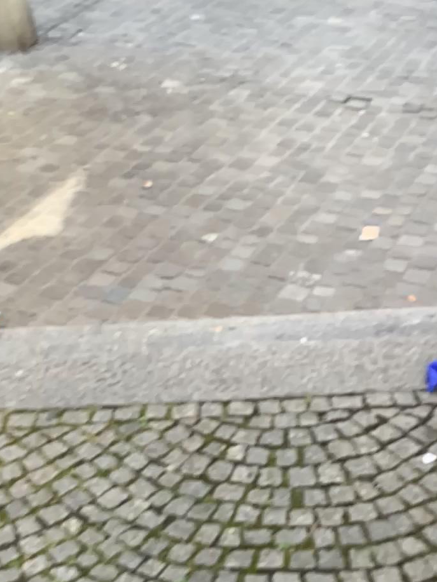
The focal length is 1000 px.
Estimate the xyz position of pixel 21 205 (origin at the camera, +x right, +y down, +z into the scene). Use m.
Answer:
(-0.85, -0.37, 4.42)

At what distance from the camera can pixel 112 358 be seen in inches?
105

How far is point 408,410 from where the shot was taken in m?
2.40

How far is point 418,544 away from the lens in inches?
79.1

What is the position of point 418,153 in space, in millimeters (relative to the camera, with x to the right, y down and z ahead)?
(926, -637, 4687)

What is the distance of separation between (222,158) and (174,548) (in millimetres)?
2974

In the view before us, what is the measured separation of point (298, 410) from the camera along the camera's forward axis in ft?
7.98

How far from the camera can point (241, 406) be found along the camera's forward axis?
246 cm

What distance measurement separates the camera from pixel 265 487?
2202 mm

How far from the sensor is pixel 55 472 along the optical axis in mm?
2292

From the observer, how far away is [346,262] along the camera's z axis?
12.7ft

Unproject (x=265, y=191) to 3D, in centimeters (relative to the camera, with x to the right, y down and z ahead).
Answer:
(21, -43, 444)

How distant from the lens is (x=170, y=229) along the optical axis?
4.17m
